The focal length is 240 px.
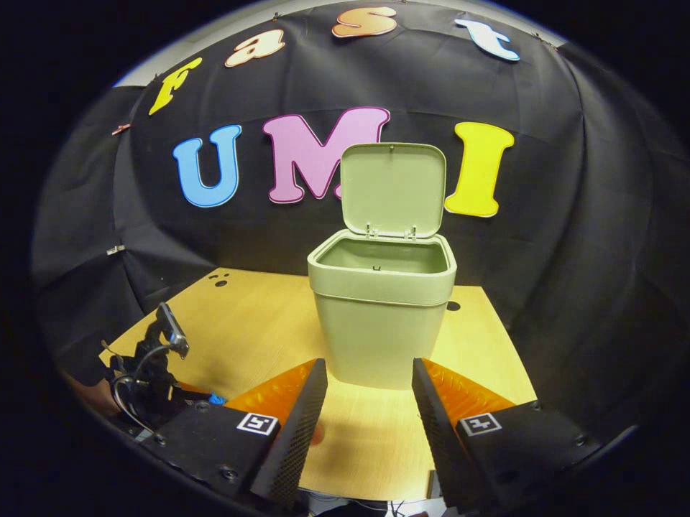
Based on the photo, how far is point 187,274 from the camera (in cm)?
88.7

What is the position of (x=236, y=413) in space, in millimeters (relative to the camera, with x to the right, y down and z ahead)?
(-49, 73, 68)

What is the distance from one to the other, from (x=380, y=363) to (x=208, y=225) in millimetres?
811

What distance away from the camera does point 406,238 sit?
0.430 meters

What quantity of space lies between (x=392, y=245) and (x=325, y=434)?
0.421 m

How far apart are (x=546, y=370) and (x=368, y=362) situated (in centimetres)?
66.4

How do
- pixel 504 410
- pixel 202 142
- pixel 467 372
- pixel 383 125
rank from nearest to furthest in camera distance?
1. pixel 504 410
2. pixel 467 372
3. pixel 383 125
4. pixel 202 142

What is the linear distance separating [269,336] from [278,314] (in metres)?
0.100

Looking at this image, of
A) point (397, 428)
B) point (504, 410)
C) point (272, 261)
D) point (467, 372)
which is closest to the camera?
point (504, 410)

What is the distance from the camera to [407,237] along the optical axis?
0.429m

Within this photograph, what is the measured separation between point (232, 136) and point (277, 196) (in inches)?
11.26

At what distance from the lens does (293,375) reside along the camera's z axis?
0.120 metres

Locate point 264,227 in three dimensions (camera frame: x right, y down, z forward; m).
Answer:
(-0.269, -0.118, 0.731)

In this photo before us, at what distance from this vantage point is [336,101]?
473 mm

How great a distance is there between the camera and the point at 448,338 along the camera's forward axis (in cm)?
48.2

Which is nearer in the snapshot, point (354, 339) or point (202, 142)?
point (354, 339)

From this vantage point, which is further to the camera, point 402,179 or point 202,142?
point 202,142

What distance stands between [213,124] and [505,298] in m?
1.210

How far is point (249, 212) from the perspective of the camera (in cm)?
70.9

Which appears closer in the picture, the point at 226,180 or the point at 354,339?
the point at 354,339

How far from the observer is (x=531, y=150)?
39.5 centimetres

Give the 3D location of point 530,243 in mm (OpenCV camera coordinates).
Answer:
(564, -61, 536)

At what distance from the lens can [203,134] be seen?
1.794ft
